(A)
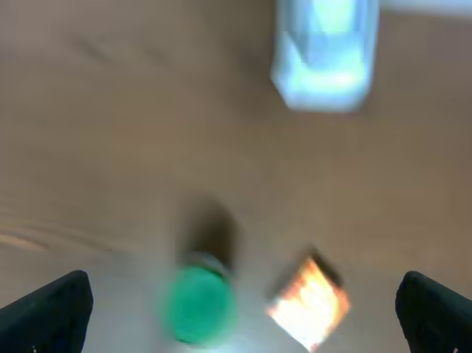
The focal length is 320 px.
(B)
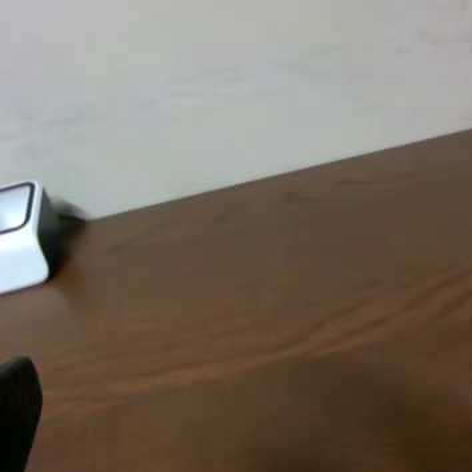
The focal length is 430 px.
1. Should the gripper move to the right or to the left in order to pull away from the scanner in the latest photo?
right
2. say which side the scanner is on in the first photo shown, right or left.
right
